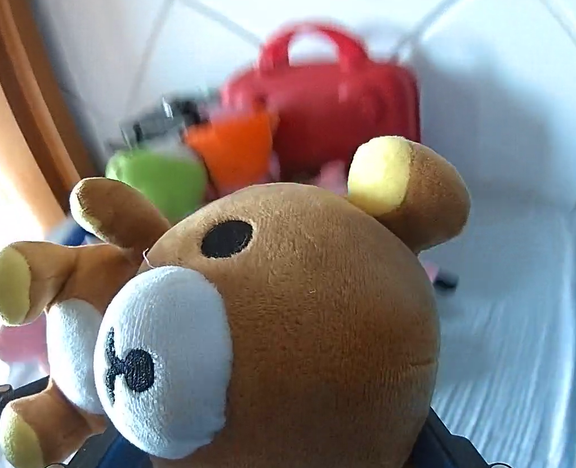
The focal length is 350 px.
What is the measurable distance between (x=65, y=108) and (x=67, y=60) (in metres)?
0.141

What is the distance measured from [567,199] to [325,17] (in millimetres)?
503

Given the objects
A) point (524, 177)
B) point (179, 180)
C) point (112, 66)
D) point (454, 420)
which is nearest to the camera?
point (454, 420)

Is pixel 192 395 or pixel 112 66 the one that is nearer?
pixel 192 395

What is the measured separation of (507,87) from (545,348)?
15.05 inches

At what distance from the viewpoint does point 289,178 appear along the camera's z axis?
19.52 inches

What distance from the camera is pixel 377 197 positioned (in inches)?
3.76

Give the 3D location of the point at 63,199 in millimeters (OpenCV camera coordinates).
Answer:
(-652, -134, 871)

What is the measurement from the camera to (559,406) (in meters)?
0.234

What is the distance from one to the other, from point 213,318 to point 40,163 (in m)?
1.008

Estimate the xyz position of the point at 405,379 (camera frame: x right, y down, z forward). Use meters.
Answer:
(0.028, 0.033, 0.073)

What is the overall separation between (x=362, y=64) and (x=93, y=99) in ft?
2.272

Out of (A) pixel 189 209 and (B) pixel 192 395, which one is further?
(A) pixel 189 209

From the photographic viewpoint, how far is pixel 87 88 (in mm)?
737

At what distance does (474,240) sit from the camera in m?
0.446

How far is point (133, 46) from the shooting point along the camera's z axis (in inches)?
24.77

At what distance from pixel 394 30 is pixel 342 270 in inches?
20.76

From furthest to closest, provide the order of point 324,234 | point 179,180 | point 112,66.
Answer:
point 112,66, point 179,180, point 324,234

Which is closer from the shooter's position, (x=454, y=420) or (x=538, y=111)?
(x=454, y=420)

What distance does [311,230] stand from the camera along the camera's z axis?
83mm

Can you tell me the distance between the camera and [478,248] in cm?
43.2

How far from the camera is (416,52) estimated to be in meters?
0.464

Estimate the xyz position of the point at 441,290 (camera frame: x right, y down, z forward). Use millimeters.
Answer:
(183, 61, 384)
